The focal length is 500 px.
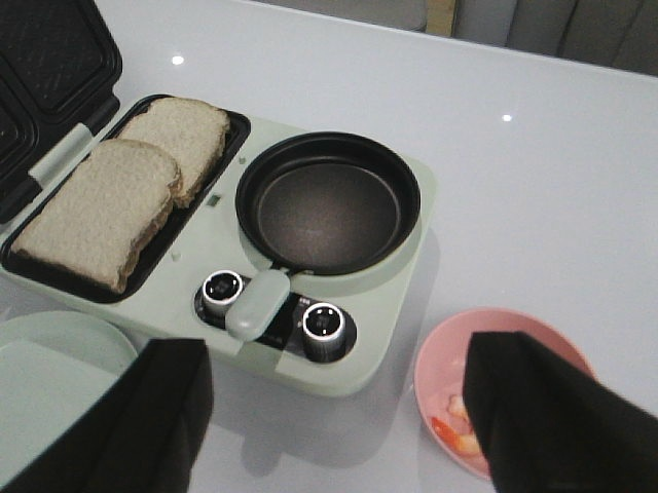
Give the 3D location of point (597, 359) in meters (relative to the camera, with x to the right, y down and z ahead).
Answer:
(0.233, 0.108, 0.438)

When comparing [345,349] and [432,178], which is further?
[432,178]

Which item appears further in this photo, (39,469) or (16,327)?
(16,327)

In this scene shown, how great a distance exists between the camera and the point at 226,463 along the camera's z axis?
0.392 m

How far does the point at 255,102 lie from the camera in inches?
25.72

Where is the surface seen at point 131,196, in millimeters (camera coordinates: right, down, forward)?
(-169, -33, 440)

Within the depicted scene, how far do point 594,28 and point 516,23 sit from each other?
15.4cm

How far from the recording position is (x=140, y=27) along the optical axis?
763mm

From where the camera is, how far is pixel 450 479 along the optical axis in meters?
0.383

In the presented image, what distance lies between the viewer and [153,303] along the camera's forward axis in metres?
0.408

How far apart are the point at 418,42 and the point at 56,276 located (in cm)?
56.5

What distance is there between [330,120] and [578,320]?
1.169 ft

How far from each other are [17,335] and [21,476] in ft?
1.438

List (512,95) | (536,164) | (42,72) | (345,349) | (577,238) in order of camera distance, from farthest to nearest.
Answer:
1. (512,95)
2. (536,164)
3. (577,238)
4. (42,72)
5. (345,349)

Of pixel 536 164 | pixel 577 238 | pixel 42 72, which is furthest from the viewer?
pixel 536 164

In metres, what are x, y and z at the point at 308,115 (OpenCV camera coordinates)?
(-0.022, -0.150, 0.637)

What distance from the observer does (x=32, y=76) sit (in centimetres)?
46.6

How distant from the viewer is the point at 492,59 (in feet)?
2.312

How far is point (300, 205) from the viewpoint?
47.1cm

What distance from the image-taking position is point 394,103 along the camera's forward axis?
65.0cm

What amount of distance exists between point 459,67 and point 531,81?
9.5 cm

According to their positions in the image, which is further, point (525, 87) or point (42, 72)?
point (525, 87)

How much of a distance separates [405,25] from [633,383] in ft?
3.659
